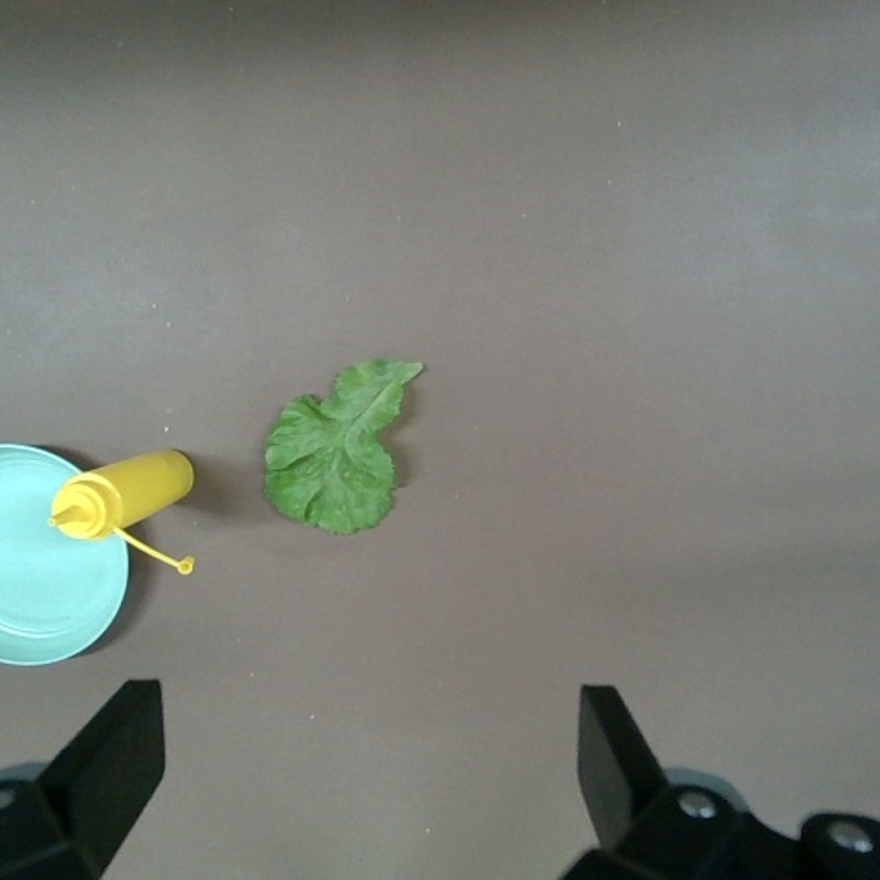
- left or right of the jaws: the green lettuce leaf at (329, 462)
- left
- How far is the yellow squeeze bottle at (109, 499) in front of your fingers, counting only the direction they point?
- 12.4 in
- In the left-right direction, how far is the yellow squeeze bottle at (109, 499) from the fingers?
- 7.8 in to the left
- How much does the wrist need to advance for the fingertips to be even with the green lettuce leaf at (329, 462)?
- 17.2 in
